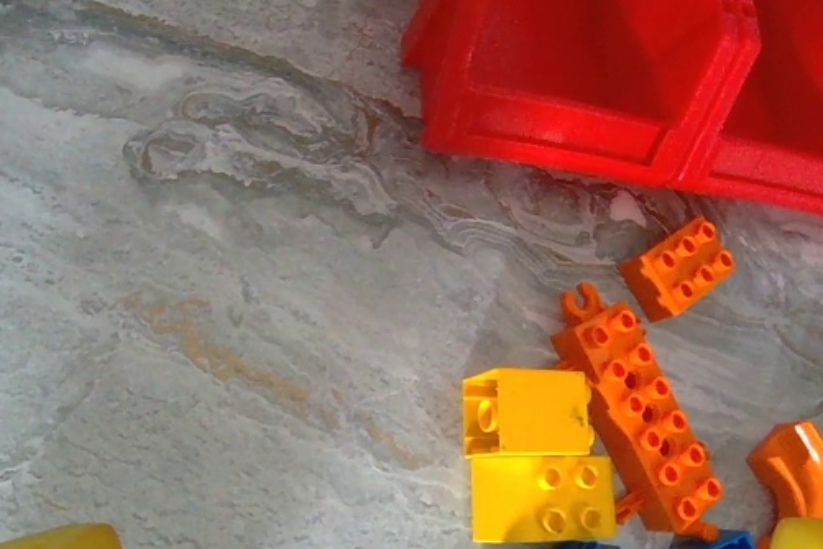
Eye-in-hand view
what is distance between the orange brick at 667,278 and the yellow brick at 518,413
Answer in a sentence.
A string stretched from the orange brick at 667,278 to the yellow brick at 518,413 would measure 11.2 centimeters.
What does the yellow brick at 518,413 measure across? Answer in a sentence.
To fit around the yellow brick at 518,413, the fingers should spread 3.1 centimeters.
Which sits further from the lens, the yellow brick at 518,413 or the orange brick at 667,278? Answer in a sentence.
Between the orange brick at 667,278 and the yellow brick at 518,413, the one lying at greater depth is the orange brick.
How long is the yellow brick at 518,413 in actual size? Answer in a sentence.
The estimated length of the yellow brick at 518,413 is 4.9 centimeters.
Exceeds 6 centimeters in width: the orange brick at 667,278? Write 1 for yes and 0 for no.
0
